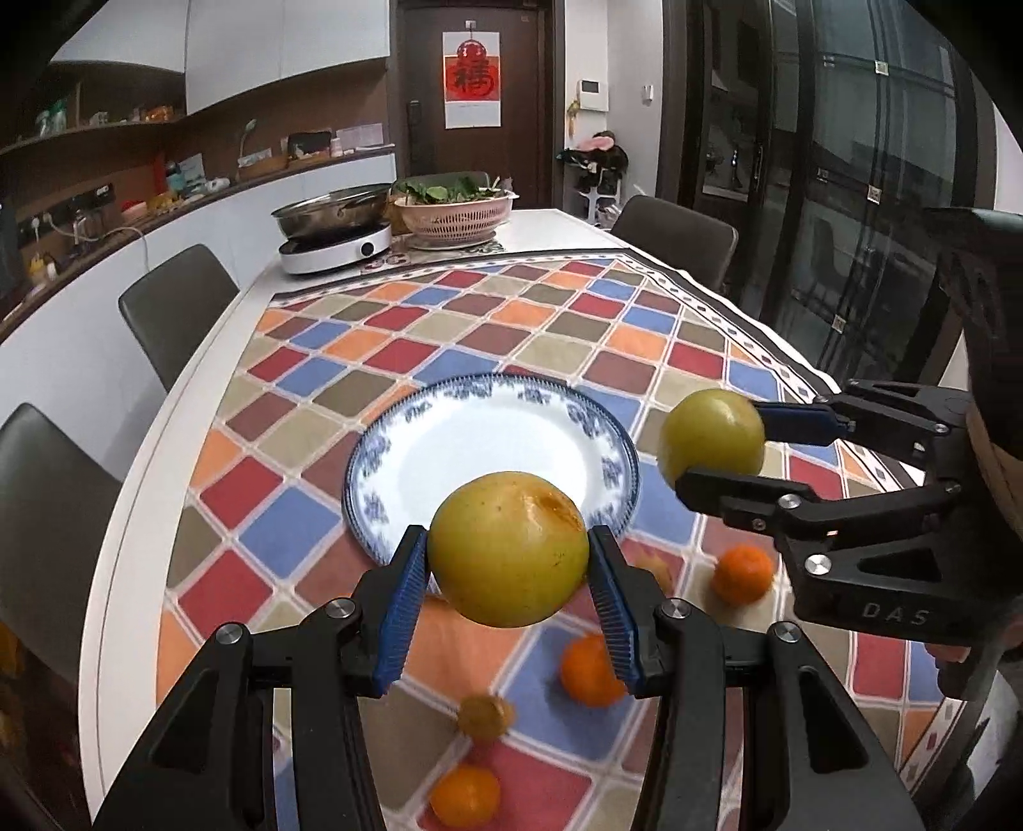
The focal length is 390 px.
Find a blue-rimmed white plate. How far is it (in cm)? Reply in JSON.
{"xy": [463, 428], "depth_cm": 32.7}
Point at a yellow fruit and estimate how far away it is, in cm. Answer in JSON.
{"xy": [506, 543], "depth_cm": 9.8}
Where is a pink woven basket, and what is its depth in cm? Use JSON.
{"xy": [463, 220], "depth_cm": 66.5}
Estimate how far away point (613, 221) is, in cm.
182.5
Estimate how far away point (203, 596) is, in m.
0.205
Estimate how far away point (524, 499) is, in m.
0.108
